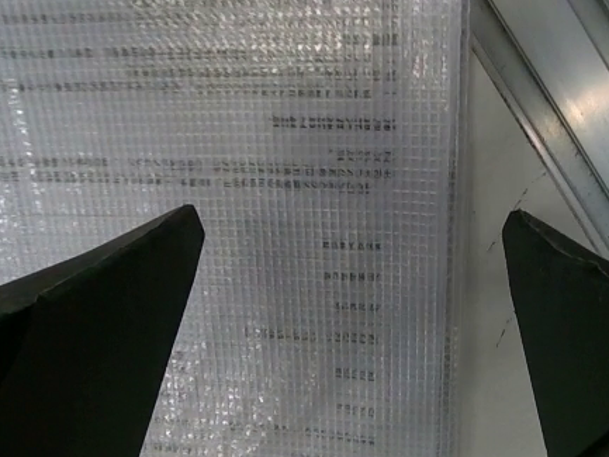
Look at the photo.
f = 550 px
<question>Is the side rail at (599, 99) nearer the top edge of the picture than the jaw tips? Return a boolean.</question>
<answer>true</answer>
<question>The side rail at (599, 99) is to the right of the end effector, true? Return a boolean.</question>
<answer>true</answer>
